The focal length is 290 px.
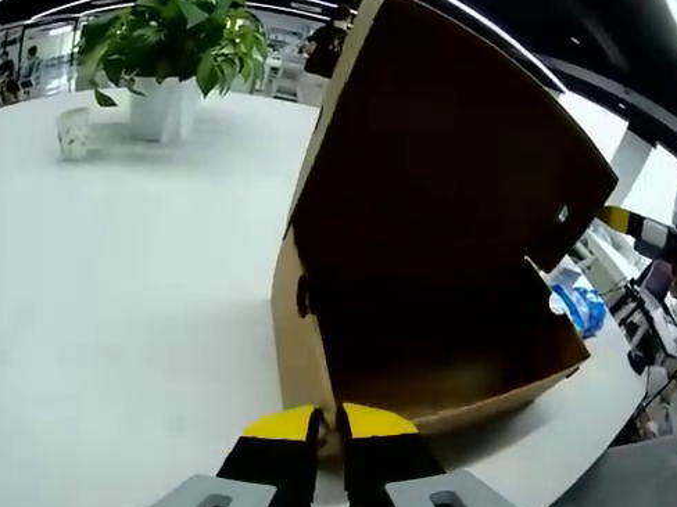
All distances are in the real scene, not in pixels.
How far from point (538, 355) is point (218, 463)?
33.1 centimetres

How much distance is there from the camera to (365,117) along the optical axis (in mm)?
155

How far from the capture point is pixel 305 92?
8.296 ft

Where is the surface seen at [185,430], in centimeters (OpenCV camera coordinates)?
(-10.1, 11.4, 14.7)

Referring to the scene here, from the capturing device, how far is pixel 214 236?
299 millimetres

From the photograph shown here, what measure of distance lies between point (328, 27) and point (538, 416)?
2922 millimetres

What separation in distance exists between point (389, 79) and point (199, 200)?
28.9 centimetres

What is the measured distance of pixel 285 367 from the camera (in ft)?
0.610

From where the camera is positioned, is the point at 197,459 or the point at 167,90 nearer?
the point at 197,459

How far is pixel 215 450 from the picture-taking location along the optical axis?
145 mm

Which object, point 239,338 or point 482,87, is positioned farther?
point 239,338

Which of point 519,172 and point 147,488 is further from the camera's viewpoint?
point 519,172

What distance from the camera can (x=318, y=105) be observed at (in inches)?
103.85

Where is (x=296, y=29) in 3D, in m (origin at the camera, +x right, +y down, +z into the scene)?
(-0.885, -5.025, 5.089)

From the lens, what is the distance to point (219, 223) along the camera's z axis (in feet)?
1.046

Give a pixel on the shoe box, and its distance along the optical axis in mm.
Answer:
(432, 363), 250 mm

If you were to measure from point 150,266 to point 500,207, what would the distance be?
32.3 cm

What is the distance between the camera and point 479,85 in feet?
0.488
